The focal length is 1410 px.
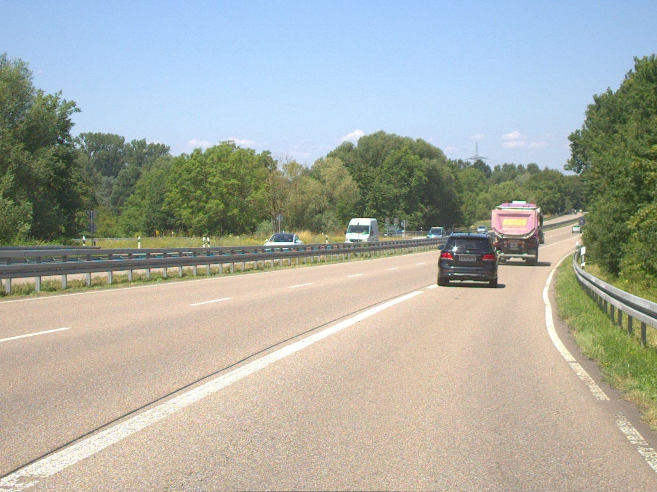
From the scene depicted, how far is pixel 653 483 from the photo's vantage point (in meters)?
8.83

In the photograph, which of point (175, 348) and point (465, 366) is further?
point (175, 348)

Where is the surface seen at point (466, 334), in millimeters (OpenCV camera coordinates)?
(2145, 1370, 21919)

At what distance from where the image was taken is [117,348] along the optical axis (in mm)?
17353

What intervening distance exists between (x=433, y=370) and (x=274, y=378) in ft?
7.61

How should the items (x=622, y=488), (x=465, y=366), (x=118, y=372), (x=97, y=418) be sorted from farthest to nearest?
(x=465, y=366) > (x=118, y=372) > (x=97, y=418) > (x=622, y=488)

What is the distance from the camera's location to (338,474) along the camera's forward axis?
875 cm

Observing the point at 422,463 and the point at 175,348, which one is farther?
the point at 175,348

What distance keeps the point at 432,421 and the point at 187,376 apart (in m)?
3.62

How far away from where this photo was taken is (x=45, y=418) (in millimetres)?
10926

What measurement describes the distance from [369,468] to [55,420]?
2962mm

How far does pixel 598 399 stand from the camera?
44.1 ft

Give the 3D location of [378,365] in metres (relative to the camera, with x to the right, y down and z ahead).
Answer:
(0.57, 1.37, 16.26)

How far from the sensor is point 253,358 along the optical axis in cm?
1664

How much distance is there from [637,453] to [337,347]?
874cm

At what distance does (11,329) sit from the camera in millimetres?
19988

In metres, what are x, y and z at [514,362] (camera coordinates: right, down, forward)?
(2.27, 1.41, 17.18)

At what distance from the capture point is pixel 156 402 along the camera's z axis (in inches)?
478

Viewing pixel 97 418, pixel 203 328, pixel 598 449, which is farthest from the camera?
pixel 203 328

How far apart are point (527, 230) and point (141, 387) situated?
65463 millimetres

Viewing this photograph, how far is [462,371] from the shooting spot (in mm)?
15877

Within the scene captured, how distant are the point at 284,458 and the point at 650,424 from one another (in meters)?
3.88

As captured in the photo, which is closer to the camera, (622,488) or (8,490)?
(8,490)
